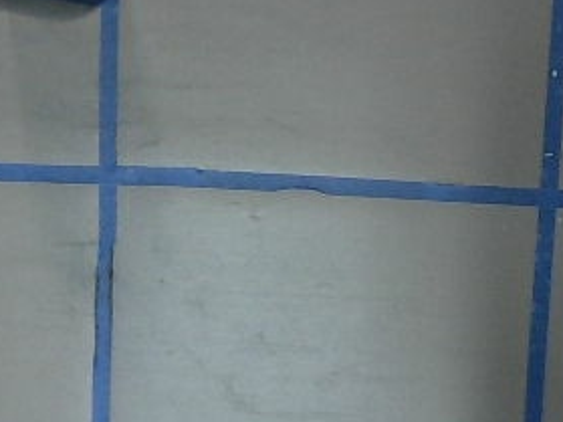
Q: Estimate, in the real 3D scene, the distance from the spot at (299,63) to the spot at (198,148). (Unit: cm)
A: They're about 7.2 centimeters apart.
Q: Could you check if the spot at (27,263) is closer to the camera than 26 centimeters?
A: No
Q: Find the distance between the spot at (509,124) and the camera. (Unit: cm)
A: About 49.4 centimeters.
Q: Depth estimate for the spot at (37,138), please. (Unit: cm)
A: Depth: 52.7 centimeters.
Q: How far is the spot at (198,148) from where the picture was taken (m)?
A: Maybe 0.517 meters.
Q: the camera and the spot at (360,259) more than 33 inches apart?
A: No
